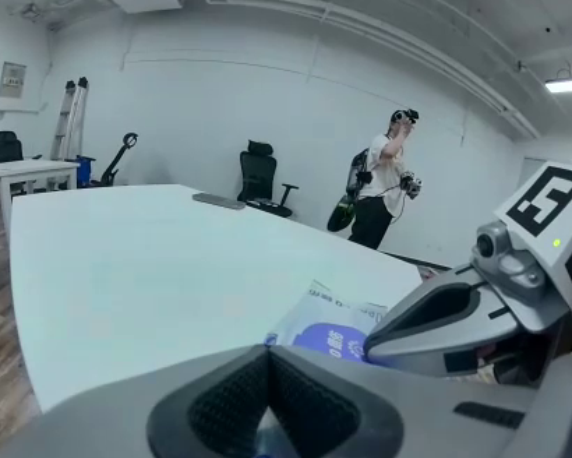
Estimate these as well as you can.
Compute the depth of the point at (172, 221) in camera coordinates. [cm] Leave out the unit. 38.9
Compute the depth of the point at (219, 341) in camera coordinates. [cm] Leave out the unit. 15.1
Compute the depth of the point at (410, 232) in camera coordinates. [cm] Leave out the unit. 316.8
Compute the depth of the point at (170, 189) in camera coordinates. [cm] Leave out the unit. 70.3
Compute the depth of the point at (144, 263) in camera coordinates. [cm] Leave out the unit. 22.5
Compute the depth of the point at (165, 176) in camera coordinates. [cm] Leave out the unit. 267.2
